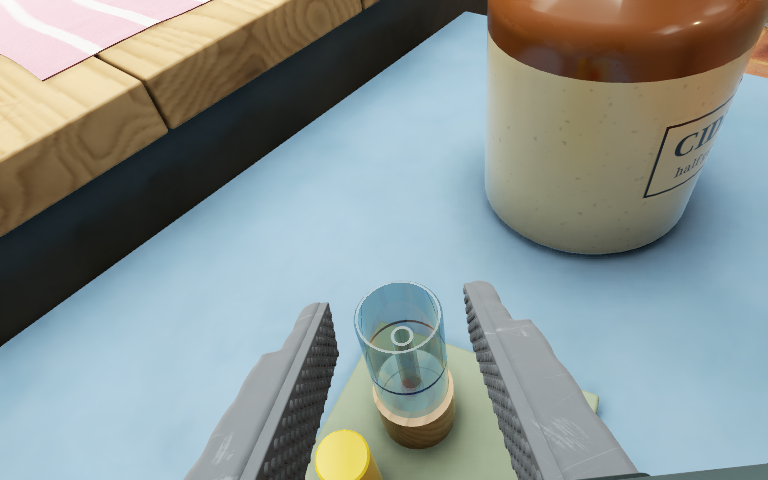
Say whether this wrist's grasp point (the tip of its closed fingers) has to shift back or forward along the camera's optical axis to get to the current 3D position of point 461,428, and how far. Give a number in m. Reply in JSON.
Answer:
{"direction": "forward", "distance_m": 0.054}

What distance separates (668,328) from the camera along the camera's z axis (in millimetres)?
289

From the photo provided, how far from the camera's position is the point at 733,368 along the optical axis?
0.881 ft

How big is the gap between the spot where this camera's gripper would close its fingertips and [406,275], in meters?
0.136

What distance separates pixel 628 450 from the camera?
0.816 ft

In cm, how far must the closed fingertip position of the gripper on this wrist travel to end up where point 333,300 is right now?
13.6

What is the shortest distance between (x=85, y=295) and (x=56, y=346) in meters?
0.043

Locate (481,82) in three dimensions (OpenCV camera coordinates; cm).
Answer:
(9.5, -15.4, 48.6)

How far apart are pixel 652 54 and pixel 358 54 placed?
1.289 feet

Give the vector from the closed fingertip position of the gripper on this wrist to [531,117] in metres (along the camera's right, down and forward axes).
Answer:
(0.075, -0.100, 0.069)

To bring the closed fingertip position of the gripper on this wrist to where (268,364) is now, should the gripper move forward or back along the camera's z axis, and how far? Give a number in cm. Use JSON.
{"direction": "back", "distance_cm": 5.4}

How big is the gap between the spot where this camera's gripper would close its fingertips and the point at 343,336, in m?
0.118

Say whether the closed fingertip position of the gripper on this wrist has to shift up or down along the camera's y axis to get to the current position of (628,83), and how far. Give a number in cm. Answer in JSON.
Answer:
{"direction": "up", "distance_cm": 10.6}

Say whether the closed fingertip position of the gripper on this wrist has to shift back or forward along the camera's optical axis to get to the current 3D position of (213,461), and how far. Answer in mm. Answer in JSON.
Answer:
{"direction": "back", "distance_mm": 98}

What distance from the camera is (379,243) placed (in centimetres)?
36.4

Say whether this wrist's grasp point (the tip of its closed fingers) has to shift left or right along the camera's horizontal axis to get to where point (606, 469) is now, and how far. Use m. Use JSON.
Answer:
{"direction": "right", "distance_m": 0.033}

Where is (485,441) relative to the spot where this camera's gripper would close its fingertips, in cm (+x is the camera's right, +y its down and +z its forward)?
(4.5, 7.0, 4.8)

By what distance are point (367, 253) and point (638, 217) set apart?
0.177 metres

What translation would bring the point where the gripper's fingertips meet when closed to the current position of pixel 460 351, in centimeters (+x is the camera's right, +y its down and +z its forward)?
(3.8, 3.2, 8.3)

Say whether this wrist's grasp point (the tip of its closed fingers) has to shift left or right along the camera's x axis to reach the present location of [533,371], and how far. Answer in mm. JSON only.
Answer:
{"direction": "right", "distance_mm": 30}
